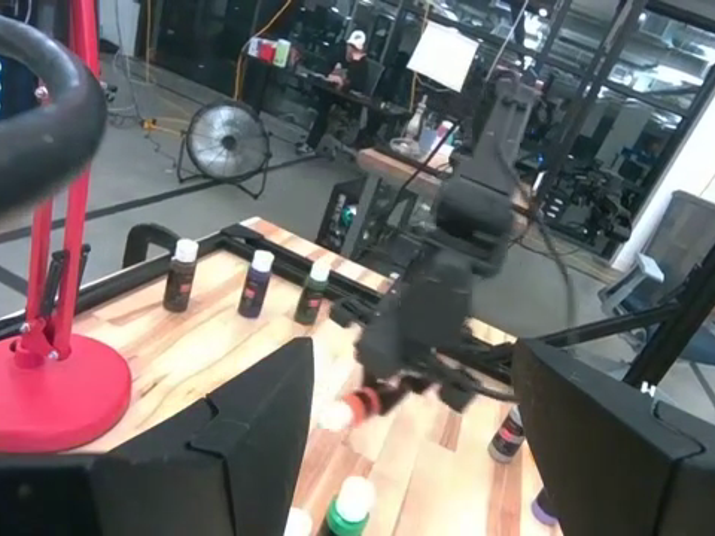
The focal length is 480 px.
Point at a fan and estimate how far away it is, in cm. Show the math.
Pixel: (225, 142)
Edge pixels: (186, 136), (270, 155)
Size in pixels = √((270 − 186)² + (155 − 136)²) = 86 px
True size ≈ 55.6 cm
Depth = focal length × true size ÷ size in pixels = 480 × 55.6 ÷ 86 = 310.3 cm
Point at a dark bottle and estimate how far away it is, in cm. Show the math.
Pixel: (179, 280)
Edge pixels: (173, 312), (187, 240)
Size in pixels = √((187 − 173)² + (312 − 240)²) = 73 px
True size ≈ 10.3 cm
Depth = focal length × true size ÷ size in pixels = 480 × 10.3 ÷ 73 = 67.7 cm
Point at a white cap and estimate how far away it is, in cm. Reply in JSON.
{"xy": [355, 498], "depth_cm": 38.0}
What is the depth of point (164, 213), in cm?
279.3
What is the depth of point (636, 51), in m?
3.890
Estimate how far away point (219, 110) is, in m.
3.169
